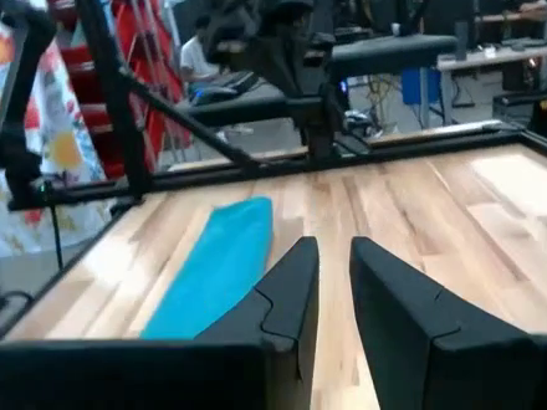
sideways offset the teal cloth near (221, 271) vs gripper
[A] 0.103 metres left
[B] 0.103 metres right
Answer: [A]
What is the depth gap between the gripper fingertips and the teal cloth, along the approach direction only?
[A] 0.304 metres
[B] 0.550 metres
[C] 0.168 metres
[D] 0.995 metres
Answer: [A]
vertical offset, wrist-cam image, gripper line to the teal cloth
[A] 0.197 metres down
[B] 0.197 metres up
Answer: [A]
